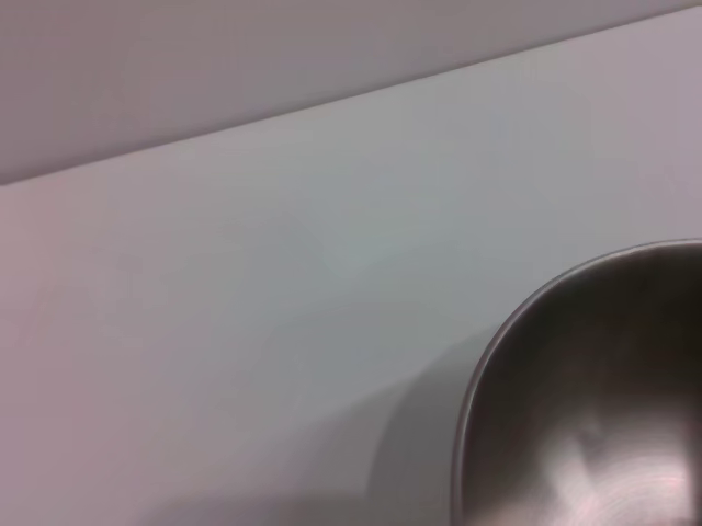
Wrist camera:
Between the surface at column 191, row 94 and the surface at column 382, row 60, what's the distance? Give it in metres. Around 0.131 metres.
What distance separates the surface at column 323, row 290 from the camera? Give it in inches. About 14.1 inches.
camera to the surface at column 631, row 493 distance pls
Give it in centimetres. Around 27.7 centimetres.
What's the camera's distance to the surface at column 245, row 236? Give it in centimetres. 38.2 centimetres.
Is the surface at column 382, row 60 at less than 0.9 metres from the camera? Yep
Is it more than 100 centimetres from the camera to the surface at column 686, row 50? Nope
